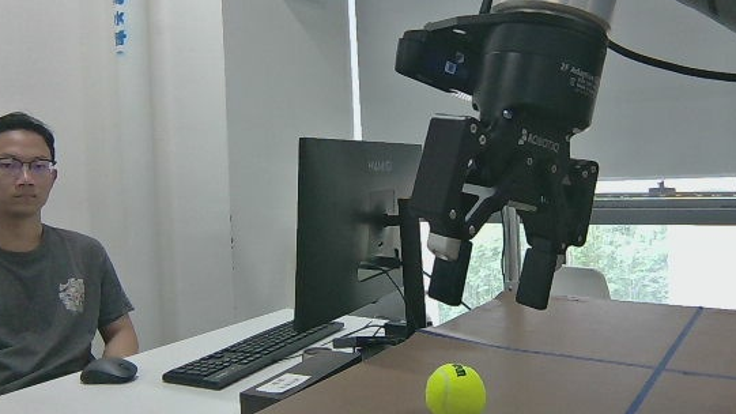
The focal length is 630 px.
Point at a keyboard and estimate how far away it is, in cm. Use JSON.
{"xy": [231, 364], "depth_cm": 123.9}
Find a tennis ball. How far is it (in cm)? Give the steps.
Pixel: (456, 395)
Endpoints: (426, 394), (484, 394)
Size in pixels = 484 - 426 = 58 px
Physical size ≈ 6.6 cm
Distance = focal length · physical size / size in pixels = 630 · 6.6 / 58 = 71.7 cm
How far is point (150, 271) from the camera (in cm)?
251.1
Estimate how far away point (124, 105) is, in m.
2.48
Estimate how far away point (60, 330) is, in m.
1.60
